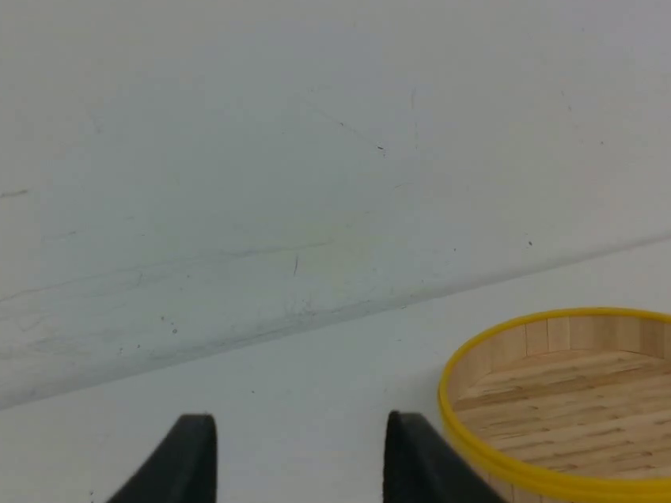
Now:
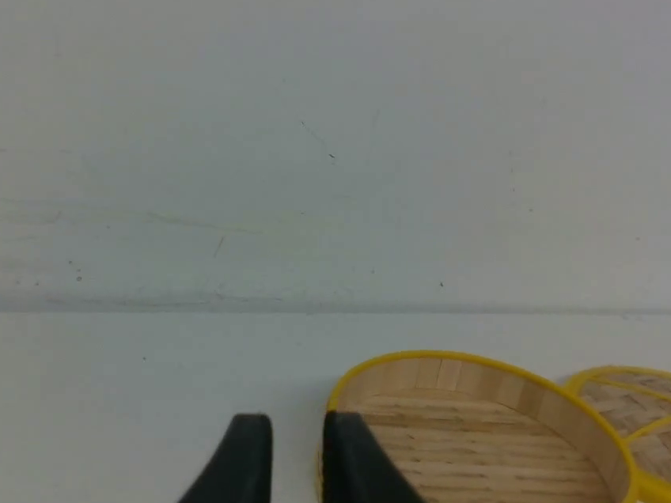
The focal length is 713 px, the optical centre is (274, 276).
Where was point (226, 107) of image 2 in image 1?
[266, 133]
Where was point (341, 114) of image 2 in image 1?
[379, 105]
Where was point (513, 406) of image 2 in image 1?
[636, 350]
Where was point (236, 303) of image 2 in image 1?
[328, 315]
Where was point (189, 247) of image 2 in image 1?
[268, 275]
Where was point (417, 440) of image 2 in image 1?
[541, 410]
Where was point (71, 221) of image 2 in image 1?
[152, 280]
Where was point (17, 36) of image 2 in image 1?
[58, 125]
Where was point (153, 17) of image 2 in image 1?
[175, 70]
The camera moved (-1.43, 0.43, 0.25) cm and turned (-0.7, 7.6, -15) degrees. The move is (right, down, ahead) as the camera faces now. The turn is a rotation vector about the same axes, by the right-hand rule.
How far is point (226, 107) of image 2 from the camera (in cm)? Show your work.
Match in image 1: (266, 133)
Lens distortion: small
Without the rotation = (266, 133) rotated by (0.7, -7.6, 15) degrees = (211, 113)
Parallax in x = 211 - 226 = -15 px
Pixels from centre = 211 - 274 = -63 px
Depth = (focal length · move right - pixels from centre · move ahead) / parallax = (713 · (-1.43) - (-63) · 0.25) / (-15) = (-1019.59 - (-15.75)) / (-15) = -1003.84 / (-15) = 66.9 cm
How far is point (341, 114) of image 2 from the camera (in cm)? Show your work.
Match in image 1: (379, 105)
Lens distortion: small
Without the rotation = (379, 105) rotated by (0.7, -7.6, 15) degrees = (326, 119)
Parallax in x = 326 - 341 = -15 px
Pixels from centre = 326 - 274 = 52 px
Depth = (focal length · move right - pixels from centre · move ahead) / parallax = (713 · (-1.43) - 52 · 0.25) / (-15) = (-1019.59 - 13) / (-15) = -1032.59 / (-15) = 68.8 cm
